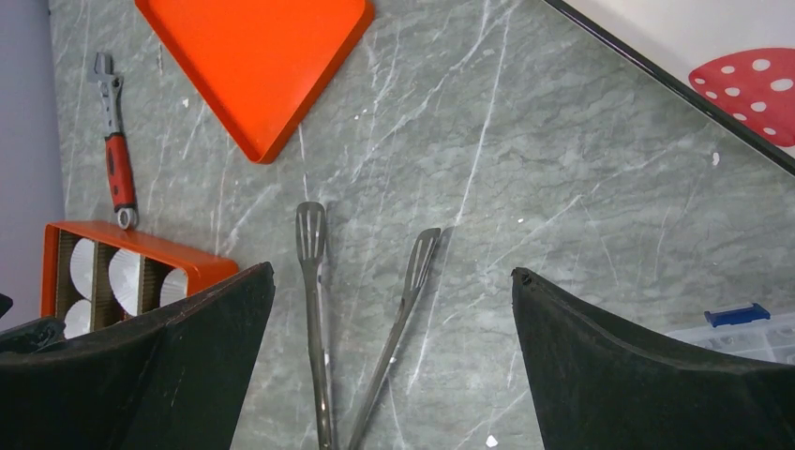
If the orange tray @ <261, 51> were pushed to the white strawberry-print tray @ <719, 42>, would it move closer to the viewer or farther from the viewer?
A: closer
B: farther
A
The white strawberry-print tray @ <719, 42> right or left of gripper?
A: left
B: right
B
Where the white strawberry-print tray @ <719, 42> is the reference, is the orange tray @ <261, 51> right or left of it in the photo?
A: left
B: right
A
